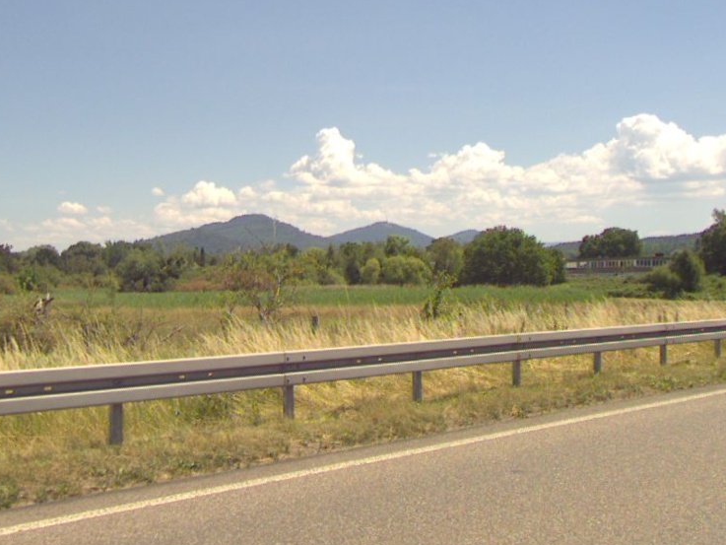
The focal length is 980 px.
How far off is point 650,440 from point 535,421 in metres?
1.24

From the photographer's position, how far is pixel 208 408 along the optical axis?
10434 millimetres

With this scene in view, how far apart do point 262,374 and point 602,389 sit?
200 inches

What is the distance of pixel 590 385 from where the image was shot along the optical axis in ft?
39.9

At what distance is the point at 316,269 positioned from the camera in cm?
2594

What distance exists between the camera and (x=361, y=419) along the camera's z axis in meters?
9.14

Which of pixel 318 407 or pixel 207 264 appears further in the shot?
pixel 207 264

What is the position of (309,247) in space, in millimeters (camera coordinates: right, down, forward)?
(-1503, -620, 26288)

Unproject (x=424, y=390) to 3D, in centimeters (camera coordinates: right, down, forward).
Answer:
(63, 129, 1149)

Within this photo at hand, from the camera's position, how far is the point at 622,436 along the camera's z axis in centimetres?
935

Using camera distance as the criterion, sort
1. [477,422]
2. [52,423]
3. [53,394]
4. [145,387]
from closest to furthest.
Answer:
1. [53,394]
2. [145,387]
3. [52,423]
4. [477,422]

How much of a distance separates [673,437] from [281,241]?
1730cm

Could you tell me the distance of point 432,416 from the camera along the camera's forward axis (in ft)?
31.8

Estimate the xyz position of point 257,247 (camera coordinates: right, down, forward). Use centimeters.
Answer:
(-283, -63, 2573)

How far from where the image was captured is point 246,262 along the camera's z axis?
83.3 ft

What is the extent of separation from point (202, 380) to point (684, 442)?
4.15 meters

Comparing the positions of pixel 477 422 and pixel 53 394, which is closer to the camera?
pixel 53 394

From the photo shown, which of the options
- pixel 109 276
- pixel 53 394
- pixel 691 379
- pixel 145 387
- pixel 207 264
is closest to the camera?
pixel 53 394

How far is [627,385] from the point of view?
12707mm

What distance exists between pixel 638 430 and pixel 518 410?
4.22 feet

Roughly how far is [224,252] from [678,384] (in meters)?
14.0

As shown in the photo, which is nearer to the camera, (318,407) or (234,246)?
(318,407)

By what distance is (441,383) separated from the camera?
1341cm
